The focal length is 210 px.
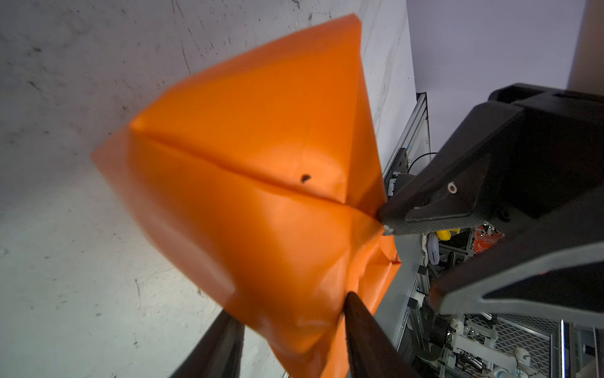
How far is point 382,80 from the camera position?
0.397 meters

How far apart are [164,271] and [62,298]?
0.171 ft

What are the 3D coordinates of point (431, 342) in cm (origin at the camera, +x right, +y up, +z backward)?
(56.6, -61.4, -89.2)

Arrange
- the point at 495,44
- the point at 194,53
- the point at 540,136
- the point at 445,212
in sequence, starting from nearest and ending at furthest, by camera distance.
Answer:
the point at 540,136 < the point at 445,212 < the point at 194,53 < the point at 495,44

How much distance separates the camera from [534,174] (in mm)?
104

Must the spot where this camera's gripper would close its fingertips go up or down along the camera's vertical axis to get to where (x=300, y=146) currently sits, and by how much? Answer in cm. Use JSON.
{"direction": "up", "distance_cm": 6.0}

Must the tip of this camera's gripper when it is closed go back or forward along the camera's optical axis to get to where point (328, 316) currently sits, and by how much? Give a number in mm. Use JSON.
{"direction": "back", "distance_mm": 20}

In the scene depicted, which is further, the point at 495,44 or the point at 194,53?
the point at 495,44

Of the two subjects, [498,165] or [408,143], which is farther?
[408,143]

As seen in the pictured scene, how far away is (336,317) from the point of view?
0.255 feet

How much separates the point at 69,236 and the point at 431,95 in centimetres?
74.7

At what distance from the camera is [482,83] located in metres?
0.524

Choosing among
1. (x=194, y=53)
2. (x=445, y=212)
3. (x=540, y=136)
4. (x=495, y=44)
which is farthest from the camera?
(x=495, y=44)

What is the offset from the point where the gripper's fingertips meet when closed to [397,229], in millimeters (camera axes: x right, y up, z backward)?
(54, 30, -17)

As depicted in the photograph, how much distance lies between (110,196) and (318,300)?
0.470 ft

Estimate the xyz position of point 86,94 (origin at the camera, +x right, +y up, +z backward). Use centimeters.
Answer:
(-12.0, 4.9, -12.2)

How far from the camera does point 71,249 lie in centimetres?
12.4

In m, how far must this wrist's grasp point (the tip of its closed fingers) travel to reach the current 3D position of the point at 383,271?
0.051

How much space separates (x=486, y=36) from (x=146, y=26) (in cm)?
63.6

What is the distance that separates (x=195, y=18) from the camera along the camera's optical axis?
15.8 centimetres

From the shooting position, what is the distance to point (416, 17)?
48.3 cm

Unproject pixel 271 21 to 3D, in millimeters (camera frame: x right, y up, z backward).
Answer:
(-24, 149, -207)

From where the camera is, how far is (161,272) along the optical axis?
6.30 inches

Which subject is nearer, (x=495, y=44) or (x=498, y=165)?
(x=498, y=165)

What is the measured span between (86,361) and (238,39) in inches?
9.55

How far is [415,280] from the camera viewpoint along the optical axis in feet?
2.489

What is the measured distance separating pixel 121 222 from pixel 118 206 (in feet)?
0.035
